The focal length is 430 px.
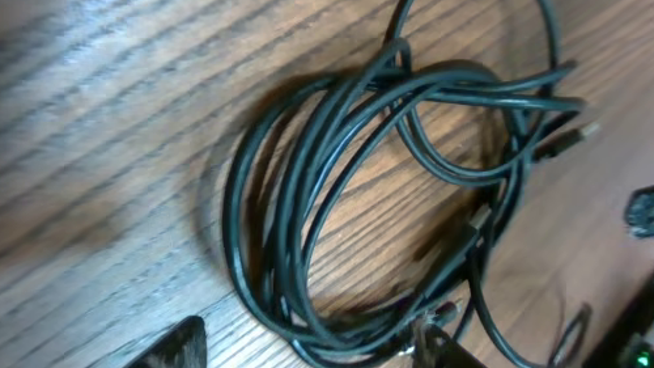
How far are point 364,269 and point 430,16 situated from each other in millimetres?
97

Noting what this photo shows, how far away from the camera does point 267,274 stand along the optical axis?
0.14 m

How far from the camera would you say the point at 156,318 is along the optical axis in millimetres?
118

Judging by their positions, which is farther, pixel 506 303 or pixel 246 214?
pixel 506 303

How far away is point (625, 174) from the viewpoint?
1.090 ft

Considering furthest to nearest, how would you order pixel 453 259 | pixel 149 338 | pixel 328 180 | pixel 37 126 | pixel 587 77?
1. pixel 587 77
2. pixel 453 259
3. pixel 328 180
4. pixel 149 338
5. pixel 37 126

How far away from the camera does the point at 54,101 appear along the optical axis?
0.09 metres

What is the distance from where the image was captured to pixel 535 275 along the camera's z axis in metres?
0.28

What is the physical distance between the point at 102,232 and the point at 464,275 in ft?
0.52

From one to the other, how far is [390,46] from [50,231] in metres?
0.11

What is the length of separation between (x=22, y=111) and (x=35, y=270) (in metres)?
0.04

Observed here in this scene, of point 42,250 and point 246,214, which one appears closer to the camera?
point 42,250

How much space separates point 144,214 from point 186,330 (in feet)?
0.12

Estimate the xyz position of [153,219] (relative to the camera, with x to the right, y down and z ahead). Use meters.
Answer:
(-0.045, 0.009, 0.109)

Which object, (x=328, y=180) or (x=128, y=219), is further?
(x=328, y=180)

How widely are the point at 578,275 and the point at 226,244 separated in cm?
32.3

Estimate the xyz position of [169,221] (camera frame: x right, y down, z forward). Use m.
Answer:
(-0.042, 0.010, 0.112)

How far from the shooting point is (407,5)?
0.14 m

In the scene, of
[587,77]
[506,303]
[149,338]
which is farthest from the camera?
[506,303]

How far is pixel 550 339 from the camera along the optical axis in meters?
0.34

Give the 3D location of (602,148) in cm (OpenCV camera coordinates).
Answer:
(18.3, -2.3, 28.5)

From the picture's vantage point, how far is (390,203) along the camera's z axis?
0.17 m

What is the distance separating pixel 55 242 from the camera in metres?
0.10
